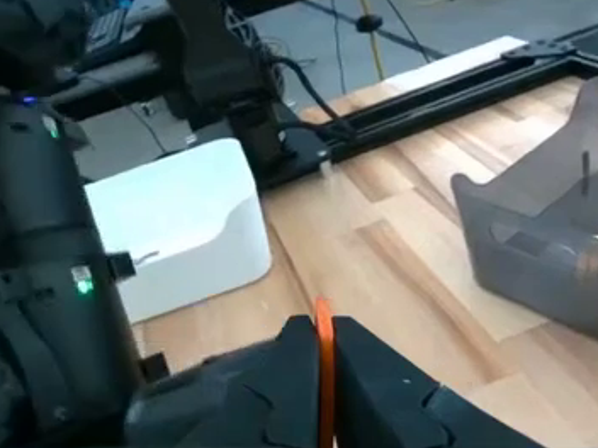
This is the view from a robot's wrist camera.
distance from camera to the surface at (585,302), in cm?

Around 32.3 centimetres.

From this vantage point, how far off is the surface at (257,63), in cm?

Around 52.2 centimetres.

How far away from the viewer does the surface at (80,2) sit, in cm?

Around 20.1 centimetres.

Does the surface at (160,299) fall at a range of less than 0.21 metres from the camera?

No.

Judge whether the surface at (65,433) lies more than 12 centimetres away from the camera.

Yes.

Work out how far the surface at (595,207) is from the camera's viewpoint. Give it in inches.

Around 17.2 inches.

